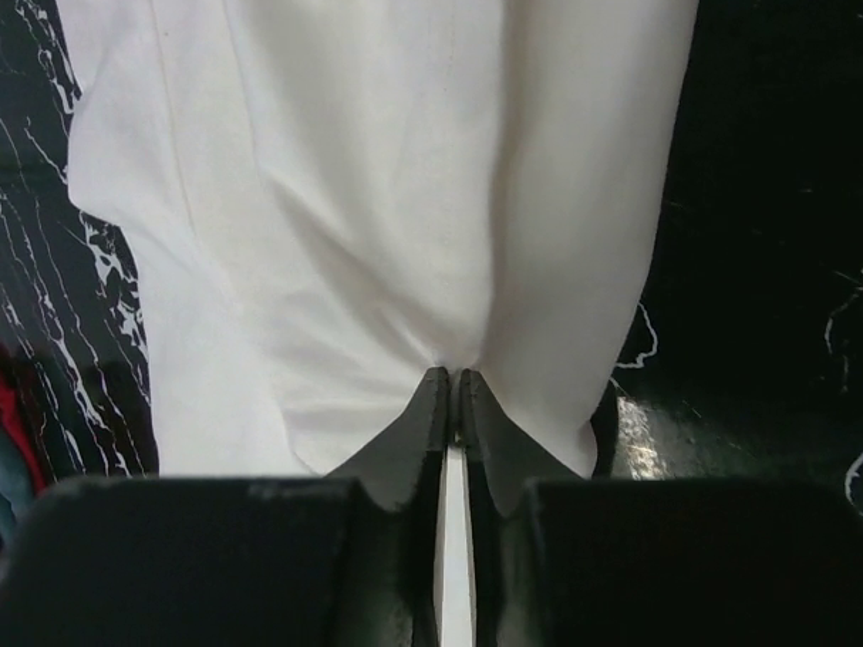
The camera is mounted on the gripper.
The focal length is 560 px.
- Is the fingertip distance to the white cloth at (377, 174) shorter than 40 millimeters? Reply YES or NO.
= NO
